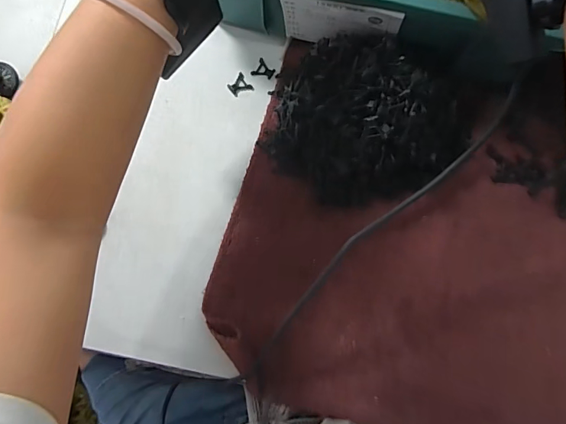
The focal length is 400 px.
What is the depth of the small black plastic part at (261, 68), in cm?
40.6
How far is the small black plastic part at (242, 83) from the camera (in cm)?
40.4
